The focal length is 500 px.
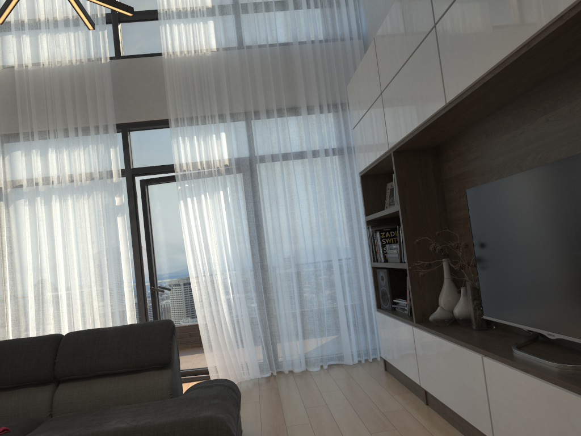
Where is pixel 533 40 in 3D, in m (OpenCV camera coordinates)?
(0.82, -0.59, 1.69)

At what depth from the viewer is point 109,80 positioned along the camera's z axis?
183 inches

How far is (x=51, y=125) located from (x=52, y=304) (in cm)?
159

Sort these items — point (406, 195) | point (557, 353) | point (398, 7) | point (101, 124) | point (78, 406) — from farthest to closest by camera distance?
point (101, 124) → point (406, 195) → point (398, 7) → point (78, 406) → point (557, 353)

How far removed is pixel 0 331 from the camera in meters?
4.37

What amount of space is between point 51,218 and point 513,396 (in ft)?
12.9

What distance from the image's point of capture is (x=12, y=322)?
4.34 meters

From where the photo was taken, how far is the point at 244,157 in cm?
462

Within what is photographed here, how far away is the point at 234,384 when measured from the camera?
2.97 metres

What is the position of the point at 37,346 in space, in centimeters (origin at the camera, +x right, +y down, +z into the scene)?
(-145, 74, 289)

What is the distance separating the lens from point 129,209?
475 centimetres

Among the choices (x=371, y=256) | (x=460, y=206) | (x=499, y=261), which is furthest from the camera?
(x=371, y=256)

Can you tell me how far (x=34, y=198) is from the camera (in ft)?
14.7

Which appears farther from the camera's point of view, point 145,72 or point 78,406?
point 145,72

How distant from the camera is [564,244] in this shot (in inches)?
76.1

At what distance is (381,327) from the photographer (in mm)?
4135

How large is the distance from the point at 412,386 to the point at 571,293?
1862mm

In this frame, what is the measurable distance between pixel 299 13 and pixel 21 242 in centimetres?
332

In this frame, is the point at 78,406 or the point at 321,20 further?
the point at 321,20

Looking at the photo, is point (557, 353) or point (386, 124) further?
point (386, 124)

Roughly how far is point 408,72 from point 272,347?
2826 mm

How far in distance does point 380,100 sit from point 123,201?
248 centimetres

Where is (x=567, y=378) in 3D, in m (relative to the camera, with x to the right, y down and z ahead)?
(0.97, 0.56, 1.76)
